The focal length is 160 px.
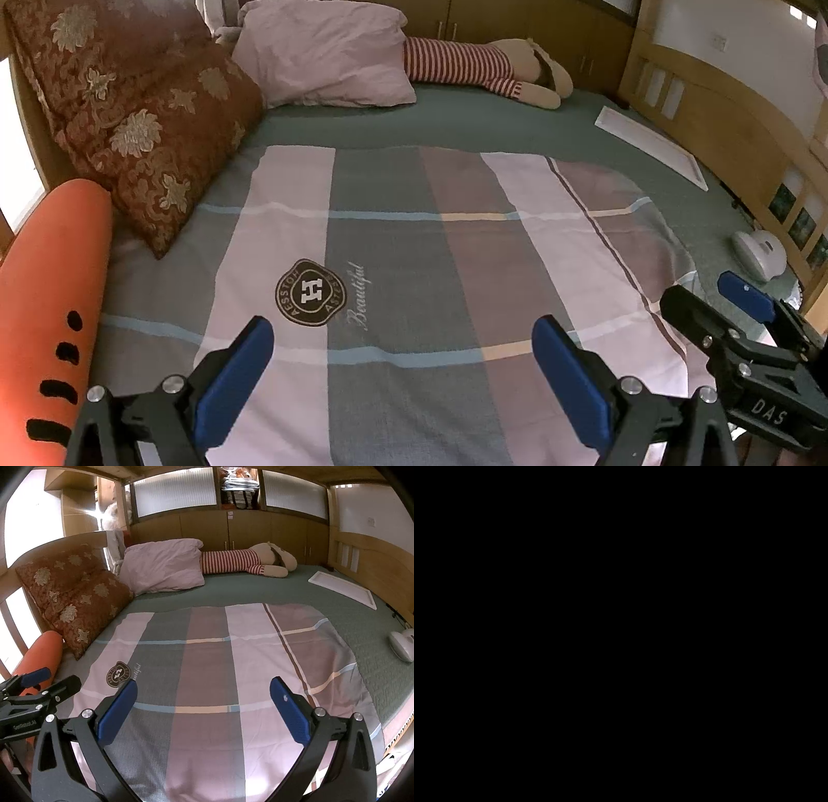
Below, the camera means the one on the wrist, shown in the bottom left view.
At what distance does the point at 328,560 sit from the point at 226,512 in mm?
1113

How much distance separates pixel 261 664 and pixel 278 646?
0.286 ft

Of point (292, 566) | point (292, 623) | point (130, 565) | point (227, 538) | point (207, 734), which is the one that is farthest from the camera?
point (227, 538)

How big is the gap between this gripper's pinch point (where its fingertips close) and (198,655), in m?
0.270

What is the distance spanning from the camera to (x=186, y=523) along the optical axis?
106.9 cm

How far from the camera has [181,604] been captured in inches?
25.61

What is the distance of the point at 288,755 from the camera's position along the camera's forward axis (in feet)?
0.574

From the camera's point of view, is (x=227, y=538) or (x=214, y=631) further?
(x=227, y=538)

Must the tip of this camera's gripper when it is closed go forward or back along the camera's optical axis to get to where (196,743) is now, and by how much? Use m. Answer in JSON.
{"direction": "forward", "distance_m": 0.094}

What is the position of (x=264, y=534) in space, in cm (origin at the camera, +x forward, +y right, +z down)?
(108.7, 50.0, -84.6)

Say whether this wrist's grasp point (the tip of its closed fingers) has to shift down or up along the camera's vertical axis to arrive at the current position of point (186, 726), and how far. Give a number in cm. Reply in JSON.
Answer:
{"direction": "down", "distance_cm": 12.9}

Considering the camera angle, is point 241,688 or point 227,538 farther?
point 227,538

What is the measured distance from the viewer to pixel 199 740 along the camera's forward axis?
22.7 centimetres

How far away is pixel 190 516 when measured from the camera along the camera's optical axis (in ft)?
3.388

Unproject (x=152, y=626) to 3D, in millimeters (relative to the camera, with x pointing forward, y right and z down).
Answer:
(527, -182, -23)

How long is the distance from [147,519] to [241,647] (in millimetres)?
1376

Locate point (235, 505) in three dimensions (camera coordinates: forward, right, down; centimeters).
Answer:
(104.5, 26.2, -112.3)

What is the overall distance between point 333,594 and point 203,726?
0.895 meters

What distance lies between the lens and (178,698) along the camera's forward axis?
301 mm

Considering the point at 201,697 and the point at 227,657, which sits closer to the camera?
the point at 201,697

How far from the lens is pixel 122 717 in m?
0.080

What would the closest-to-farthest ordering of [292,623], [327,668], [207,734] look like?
[207,734] → [327,668] → [292,623]

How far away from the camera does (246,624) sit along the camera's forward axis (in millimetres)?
487

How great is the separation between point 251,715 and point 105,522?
163.5 centimetres

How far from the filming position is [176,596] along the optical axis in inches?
28.51

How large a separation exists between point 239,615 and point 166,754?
0.458m

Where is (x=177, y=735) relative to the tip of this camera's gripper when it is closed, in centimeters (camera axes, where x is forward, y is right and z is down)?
(10.5, -4.9, 14.3)
